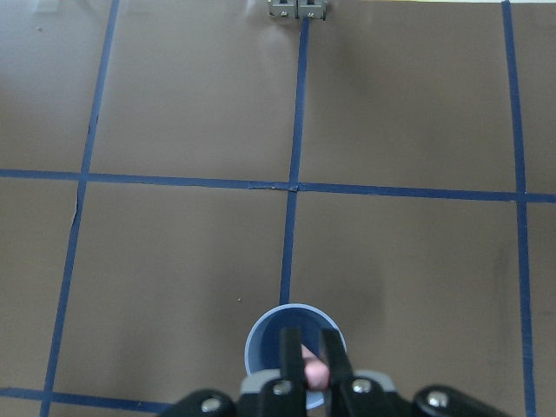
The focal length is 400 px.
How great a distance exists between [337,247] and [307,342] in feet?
0.36

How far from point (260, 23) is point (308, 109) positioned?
12.8cm

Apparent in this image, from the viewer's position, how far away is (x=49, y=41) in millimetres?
511

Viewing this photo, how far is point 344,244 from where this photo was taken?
43.0cm

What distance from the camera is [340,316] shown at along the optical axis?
415mm

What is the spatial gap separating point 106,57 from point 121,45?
0.02 m

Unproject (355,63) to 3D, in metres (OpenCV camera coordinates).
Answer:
(0.089, -0.169, 0.473)

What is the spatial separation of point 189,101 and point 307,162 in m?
0.16

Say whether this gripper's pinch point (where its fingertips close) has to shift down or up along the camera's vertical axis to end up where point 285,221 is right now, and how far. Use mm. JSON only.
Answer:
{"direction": "up", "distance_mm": 44}

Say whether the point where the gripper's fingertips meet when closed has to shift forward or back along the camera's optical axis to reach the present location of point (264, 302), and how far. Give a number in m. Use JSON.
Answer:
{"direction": "forward", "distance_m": 0.264}

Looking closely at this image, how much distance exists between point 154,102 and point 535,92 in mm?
437

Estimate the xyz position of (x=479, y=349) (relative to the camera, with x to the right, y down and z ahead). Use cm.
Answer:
(19.8, 14.0, 39.9)

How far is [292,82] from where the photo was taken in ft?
1.55

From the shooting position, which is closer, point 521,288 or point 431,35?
point 521,288

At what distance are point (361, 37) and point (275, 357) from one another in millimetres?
371

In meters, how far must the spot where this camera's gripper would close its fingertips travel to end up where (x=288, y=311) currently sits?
0.17

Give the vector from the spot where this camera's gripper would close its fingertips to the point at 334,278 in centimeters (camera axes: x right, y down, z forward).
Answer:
(4.5, 1.6, 26.3)

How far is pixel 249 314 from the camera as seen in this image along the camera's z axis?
1.386 feet

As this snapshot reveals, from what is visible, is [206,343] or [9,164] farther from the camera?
[9,164]

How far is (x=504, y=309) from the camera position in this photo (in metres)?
0.41

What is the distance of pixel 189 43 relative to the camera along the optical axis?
495 millimetres

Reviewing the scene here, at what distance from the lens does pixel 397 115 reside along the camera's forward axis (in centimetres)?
45.6

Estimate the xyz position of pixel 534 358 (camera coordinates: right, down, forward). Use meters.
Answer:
(0.250, 0.147, 0.394)

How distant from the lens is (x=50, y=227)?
0.46 m

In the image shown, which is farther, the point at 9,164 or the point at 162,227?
the point at 9,164
